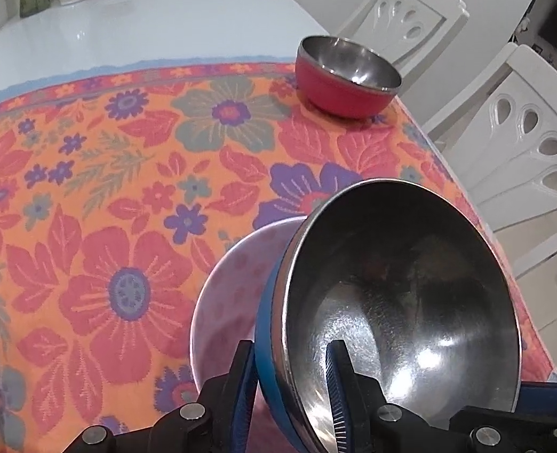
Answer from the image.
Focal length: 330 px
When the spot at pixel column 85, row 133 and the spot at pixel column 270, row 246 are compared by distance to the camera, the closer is the spot at pixel column 270, row 246.
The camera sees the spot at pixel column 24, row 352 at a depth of 16 centimetres.
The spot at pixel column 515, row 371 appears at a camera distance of 11 centimetres.
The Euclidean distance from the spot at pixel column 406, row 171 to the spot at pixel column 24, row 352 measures 36 centimetres.
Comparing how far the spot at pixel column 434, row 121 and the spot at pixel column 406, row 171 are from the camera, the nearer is the spot at pixel column 406, row 171.
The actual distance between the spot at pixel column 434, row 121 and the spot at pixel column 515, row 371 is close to 62 centimetres.
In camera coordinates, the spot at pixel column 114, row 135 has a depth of 28 centimetres.
